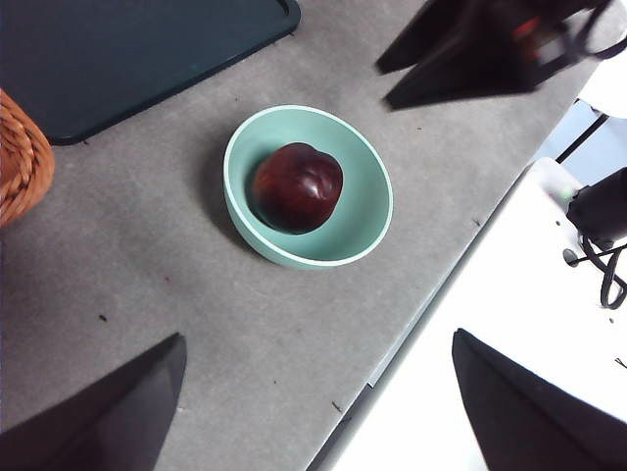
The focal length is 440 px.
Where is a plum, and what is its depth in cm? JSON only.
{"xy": [299, 186], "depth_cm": 28.8}
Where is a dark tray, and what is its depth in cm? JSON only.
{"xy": [127, 50], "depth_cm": 33.9}
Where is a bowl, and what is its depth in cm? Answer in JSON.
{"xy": [364, 201], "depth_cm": 33.5}
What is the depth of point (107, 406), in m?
0.085
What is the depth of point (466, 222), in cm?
41.3
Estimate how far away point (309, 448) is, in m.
0.285
